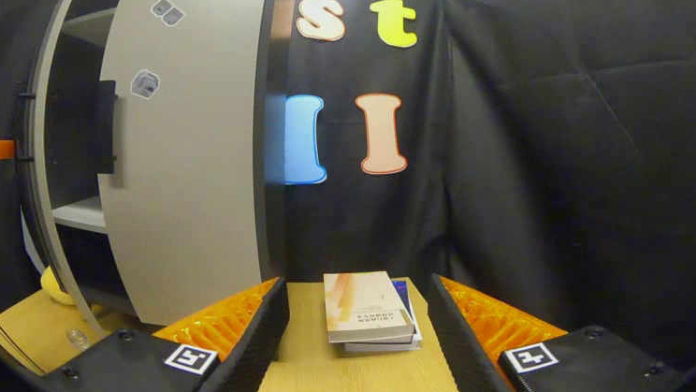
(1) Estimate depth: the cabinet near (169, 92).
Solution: 346 millimeters
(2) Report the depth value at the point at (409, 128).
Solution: 1064 millimeters
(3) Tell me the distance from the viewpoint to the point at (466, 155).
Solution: 1002 millimeters
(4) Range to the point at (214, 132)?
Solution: 378 millimeters
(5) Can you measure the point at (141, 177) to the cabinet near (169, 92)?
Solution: 150 millimeters
